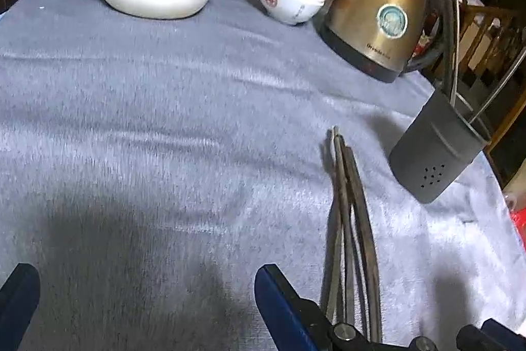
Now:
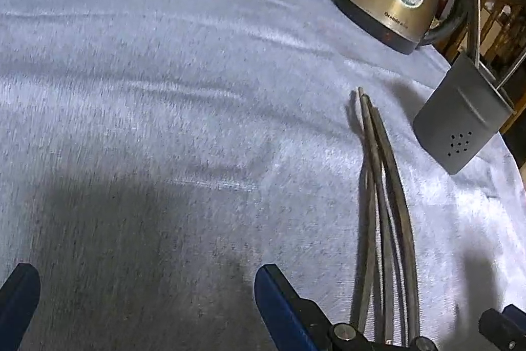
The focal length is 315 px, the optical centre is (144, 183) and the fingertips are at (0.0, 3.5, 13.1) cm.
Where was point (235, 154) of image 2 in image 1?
[211, 200]
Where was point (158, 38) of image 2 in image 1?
[144, 84]
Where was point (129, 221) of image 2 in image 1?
[116, 262]
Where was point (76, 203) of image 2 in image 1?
[70, 245]
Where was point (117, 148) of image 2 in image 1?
[105, 195]
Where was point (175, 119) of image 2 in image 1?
[158, 168]
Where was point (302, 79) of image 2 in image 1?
[280, 121]
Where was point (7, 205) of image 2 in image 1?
[10, 247]
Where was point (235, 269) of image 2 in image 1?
[207, 303]
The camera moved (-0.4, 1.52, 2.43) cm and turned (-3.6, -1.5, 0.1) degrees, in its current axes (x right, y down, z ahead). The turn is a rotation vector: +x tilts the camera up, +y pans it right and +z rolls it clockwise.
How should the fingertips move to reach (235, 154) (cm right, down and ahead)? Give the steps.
Match in image 1: (211, 200)
Lens distortion: too large to triangulate
Estimated depth ≈ 17.7 cm
Right of the camera ≈ 5.3 cm
Down from the camera ≈ -1.7 cm
From the fingertips = (right, down, depth) − fingertips = (5.3, -1.7, 17.7) − (0.0, 3.5, 13.1) = (5.3, -5.2, 4.6) cm
Between the fingers? no
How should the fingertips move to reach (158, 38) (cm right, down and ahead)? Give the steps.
Match in image 1: (144, 84)
Lens distortion: too large to triangulate
Estimated depth ≈ 23.8 cm
Right of the camera ≈ 1.1 cm
Down from the camera ≈ -11.8 cm
From the fingertips = (right, down, depth) − fingertips = (1.1, -11.8, 23.8) − (0.0, 3.5, 13.1) = (1.1, -15.3, 10.7) cm
Between the fingers? no
